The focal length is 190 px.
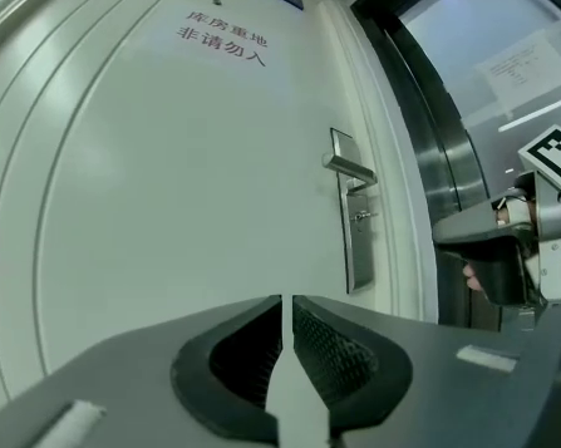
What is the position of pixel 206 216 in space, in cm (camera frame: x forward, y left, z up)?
(21.6, 8.8, 0.8)

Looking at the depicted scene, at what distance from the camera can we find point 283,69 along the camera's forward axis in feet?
1.08

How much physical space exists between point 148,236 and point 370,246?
36.3 centimetres

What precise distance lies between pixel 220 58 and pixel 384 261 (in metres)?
0.49

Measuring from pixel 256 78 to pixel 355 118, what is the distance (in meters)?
0.27

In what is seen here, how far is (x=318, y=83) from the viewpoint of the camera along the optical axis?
380mm

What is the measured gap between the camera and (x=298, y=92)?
1.110 ft

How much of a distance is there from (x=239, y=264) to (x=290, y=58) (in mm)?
462

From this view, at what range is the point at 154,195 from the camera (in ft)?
0.62

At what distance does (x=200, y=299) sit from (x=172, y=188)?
0.13 metres

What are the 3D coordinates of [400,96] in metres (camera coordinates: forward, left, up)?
(0.560, -0.472, 0.492)

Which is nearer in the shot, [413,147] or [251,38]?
[251,38]

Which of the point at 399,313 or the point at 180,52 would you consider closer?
the point at 180,52

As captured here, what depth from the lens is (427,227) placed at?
468mm

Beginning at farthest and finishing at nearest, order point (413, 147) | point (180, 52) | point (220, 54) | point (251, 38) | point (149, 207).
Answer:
point (413, 147) > point (251, 38) > point (220, 54) > point (180, 52) > point (149, 207)

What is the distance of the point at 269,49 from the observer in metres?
0.32

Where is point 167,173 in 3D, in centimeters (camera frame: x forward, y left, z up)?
(19.9, 13.3, 5.7)

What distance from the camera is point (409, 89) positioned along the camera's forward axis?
0.54 metres

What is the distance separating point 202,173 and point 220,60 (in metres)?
0.23

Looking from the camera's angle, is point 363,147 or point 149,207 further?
point 363,147

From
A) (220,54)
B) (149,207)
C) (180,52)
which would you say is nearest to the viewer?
(149,207)

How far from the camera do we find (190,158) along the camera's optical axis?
21.5 centimetres

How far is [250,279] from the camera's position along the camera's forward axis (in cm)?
23.0
